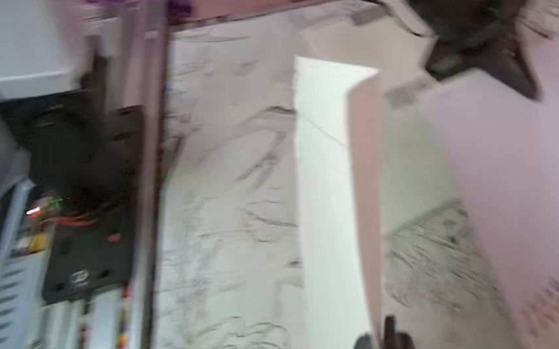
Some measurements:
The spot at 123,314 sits 41.7 cm from the camera.
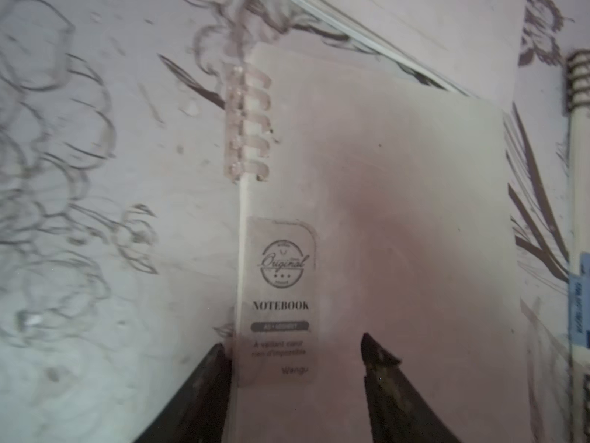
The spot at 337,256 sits 11.5 cm from the camera.
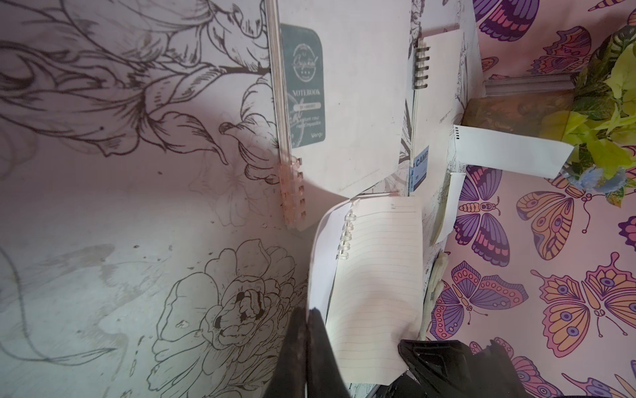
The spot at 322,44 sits 14.8 cm from the camera.
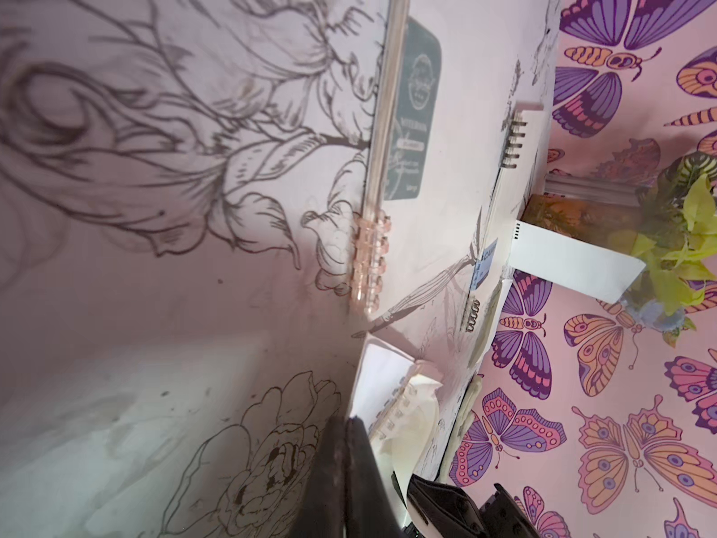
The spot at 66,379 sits 6.5 cm from the camera.
